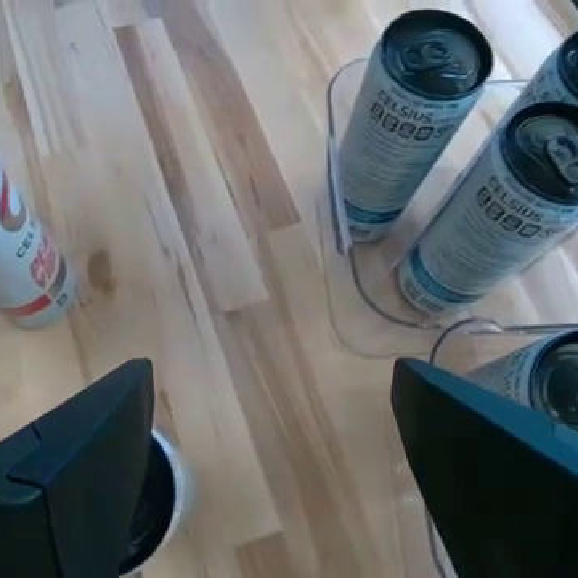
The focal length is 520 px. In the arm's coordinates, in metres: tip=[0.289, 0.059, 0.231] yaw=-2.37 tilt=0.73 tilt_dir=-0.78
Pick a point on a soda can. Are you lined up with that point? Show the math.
Soda can: pixel (540, 179)
Going straight down, the gripper lands at: (257, 454)
Error right in the image: about 0.120 m
Error up in the image: about 0.103 m
Image right, in the arm's axes = (cos(yaw), sin(yaw)) = (cos(-2.37), sin(-2.37)) = (-0.717, -0.697)
Image up, in the arm's axes = (-sin(yaw), cos(yaw)) = (0.697, -0.717)
Move = error right * image right + error up * image up = 0.120 * (-0.717, -0.697) + 0.103 * (0.697, -0.717) = (-0.014, -0.157) m
New position = tip + move = (0.289, 0.059) + (-0.014, -0.157) = (0.275, -0.098) m
Length of the move = sqrt((-0.014)^2 + (-0.157)^2) = 0.158 m
Lined up (within 0.02 m)? 0.158 >= 0.02, so no
